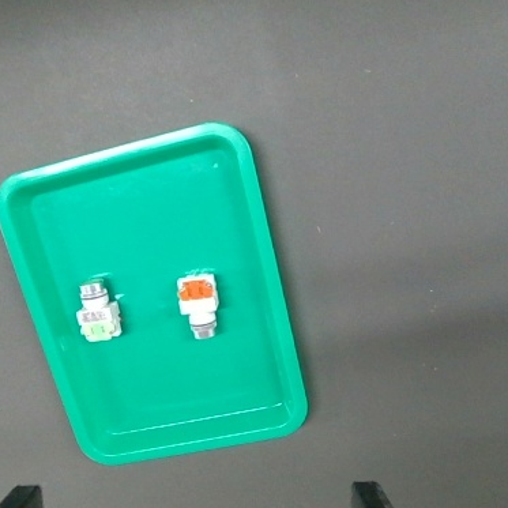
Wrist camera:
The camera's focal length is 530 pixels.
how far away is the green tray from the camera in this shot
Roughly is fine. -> 54 cm
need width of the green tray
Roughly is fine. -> 26 cm
